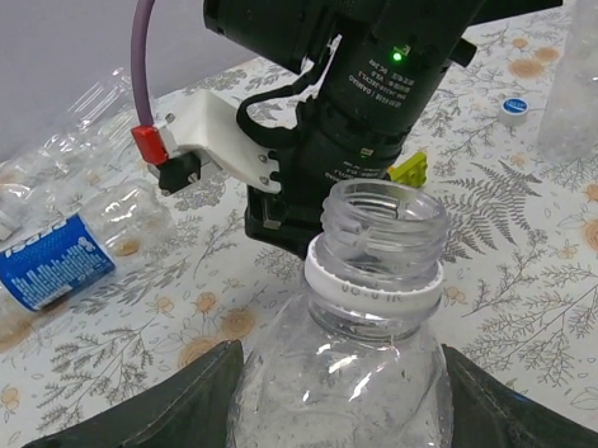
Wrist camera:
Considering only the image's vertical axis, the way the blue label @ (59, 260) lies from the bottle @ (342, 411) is up.
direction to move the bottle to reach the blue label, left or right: left
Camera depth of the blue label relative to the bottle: farther.
